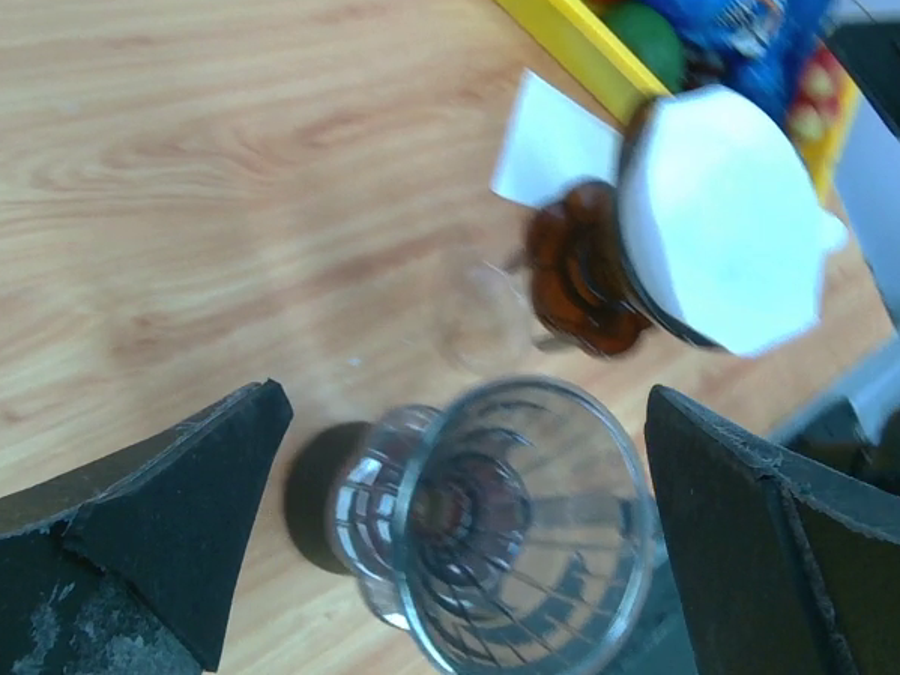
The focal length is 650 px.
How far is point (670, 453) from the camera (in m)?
0.129
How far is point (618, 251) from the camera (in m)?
0.265
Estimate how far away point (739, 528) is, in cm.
9.8
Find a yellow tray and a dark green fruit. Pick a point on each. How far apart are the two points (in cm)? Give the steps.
Yellow tray: at (556, 17), depth ≈ 50.3 cm
Dark green fruit: at (640, 27), depth ≈ 51.3 cm
Difference across the image ≈ 6.8 cm
Depth difference = 51.3 − 50.3 = 1.0 cm
Total distance = √(difference across the image² + depth difference²) = √(6.8² + 1.0²) = 6.9 cm
